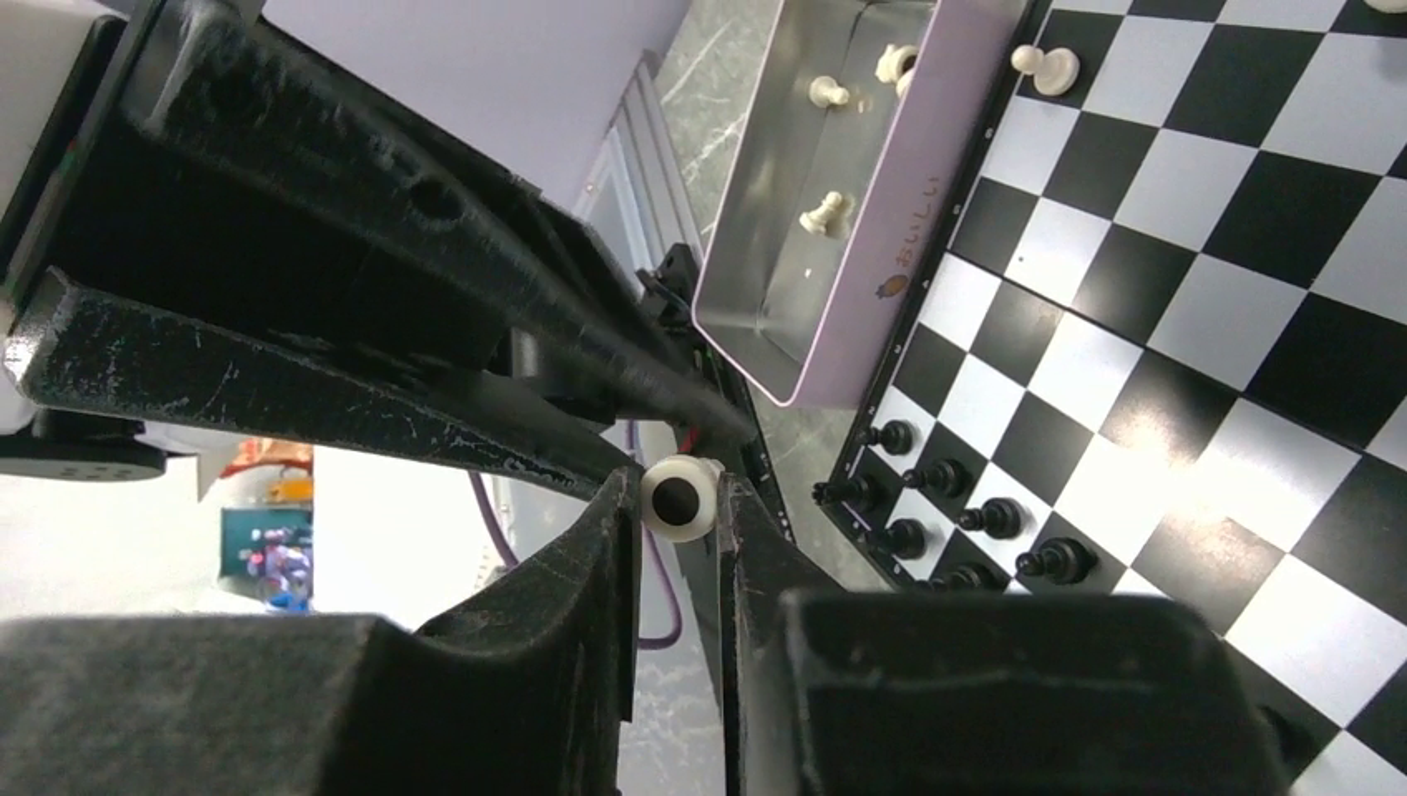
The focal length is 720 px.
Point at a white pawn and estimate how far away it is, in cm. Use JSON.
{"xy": [1052, 67], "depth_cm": 25.8}
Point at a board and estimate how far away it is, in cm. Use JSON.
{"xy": [1145, 360], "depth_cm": 23.1}
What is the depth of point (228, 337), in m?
0.126
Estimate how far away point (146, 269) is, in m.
0.124
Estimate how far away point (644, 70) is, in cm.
60.7
